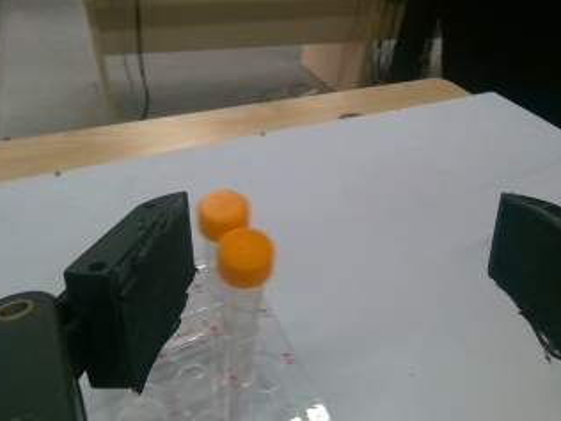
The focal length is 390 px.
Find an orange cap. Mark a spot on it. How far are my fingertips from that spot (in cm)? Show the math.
Where the fingertips would meet: at (335, 215), depth ≈ 11.2 cm
Orange cap: at (245, 246), depth ≈ 13.9 cm
Ahead = object depth - fingertip depth = 13.9 - 11.2 = 2.7 cm
Right of the fingertips ≈ -3.0 cm
Down from the fingertips ≈ 1.2 cm
Straight-line distance = √(ahead² + right² + down²) = √(2.7² + (-3.0)² + 1.2²) = 4.2 cm
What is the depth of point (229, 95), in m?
1.969
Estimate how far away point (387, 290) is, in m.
0.286
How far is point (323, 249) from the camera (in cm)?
30.8
